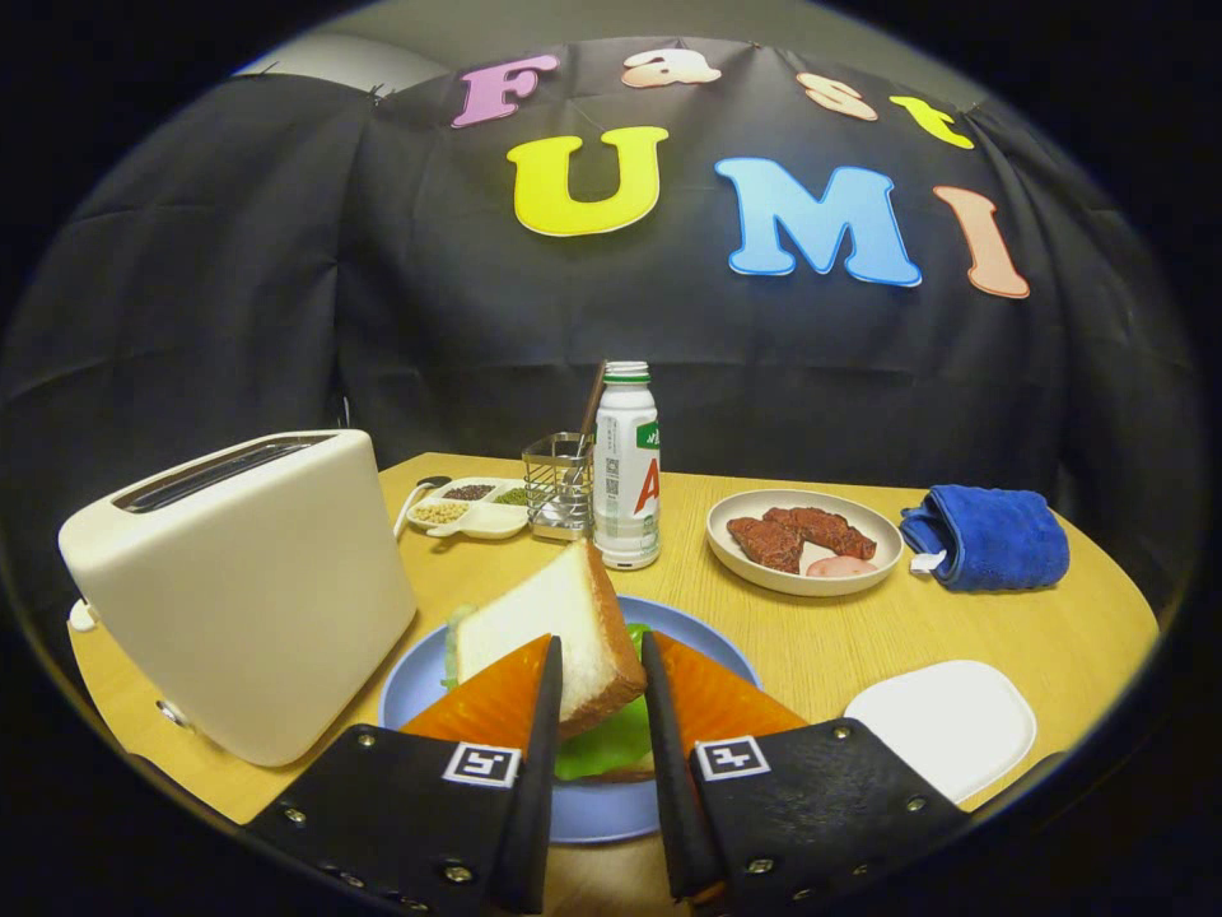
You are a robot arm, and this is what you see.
Checking: how far is the bottle from my camera right now (inches)?
13.4
Determine whether the bottle is narrower than 0.9 inches. Reply YES or NO.
NO
I'd like to know the distance between the bottle at [626, 465] and the blue plate at [416, 693]. I need it in inches.
9.8
